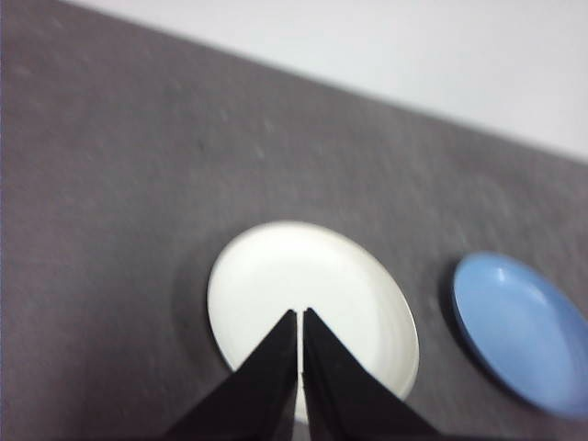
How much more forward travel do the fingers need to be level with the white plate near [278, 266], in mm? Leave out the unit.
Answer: 273
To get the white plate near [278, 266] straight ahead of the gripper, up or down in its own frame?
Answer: down
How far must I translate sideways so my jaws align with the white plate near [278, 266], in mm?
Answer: 23 to the left
